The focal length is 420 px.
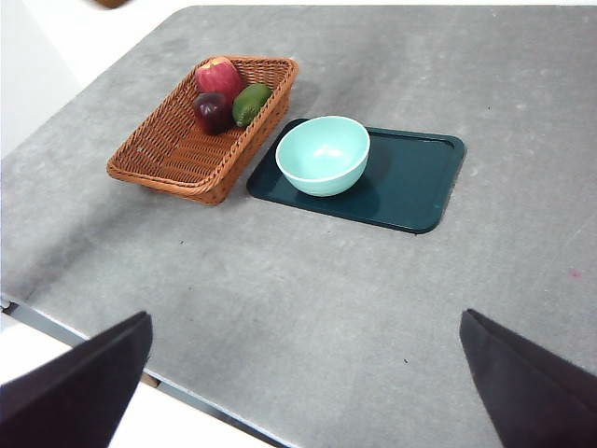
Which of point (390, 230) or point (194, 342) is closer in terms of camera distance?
point (194, 342)

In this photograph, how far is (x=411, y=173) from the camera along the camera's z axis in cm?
54.2

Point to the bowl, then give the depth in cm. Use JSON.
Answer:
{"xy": [323, 155], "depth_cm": 57.7}

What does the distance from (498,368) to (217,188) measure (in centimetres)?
48.8

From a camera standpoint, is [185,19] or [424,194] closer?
[424,194]

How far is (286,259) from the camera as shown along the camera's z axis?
0.50 m

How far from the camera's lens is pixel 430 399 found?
37.4 cm

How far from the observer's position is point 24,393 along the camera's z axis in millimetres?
79

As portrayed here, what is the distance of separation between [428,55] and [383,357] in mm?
519

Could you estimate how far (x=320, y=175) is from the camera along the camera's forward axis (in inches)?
22.48

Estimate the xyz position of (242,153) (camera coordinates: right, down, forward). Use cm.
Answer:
(-8.9, -9.7, 58.7)

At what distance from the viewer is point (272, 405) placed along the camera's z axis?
400 mm

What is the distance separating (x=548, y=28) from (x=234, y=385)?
0.71 meters

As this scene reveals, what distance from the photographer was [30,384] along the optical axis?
8.2 centimetres

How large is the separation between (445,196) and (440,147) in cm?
8.7

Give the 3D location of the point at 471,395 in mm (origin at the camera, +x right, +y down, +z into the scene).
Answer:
(144, 150, 369)

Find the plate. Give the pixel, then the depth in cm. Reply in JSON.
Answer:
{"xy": [414, 182], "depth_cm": 53.2}

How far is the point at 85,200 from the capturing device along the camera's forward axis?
2.158 feet

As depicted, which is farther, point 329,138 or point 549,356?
point 329,138
